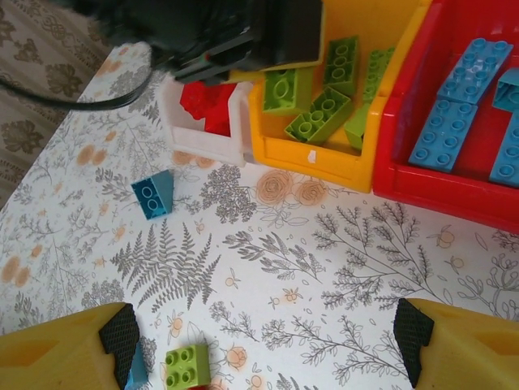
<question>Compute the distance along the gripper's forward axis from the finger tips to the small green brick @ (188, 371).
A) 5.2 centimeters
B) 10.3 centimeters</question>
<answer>B</answer>
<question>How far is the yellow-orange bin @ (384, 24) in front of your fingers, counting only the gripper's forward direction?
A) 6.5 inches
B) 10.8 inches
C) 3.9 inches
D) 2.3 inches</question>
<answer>B</answer>
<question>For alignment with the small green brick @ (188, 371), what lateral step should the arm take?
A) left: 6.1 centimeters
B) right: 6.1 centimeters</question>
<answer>A</answer>
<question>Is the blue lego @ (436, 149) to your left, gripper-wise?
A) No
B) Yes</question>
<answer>A</answer>
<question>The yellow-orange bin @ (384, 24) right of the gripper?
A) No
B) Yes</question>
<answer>B</answer>
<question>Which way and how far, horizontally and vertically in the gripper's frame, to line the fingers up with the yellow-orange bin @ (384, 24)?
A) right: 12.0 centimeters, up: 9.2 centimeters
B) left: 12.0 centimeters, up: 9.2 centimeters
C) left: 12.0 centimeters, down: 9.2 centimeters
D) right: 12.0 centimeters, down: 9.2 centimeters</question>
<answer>A</answer>
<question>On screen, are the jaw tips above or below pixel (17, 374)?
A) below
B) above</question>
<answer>B</answer>
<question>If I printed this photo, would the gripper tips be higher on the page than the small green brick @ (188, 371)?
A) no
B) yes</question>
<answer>B</answer>
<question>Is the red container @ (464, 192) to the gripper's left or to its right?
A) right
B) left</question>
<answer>A</answer>
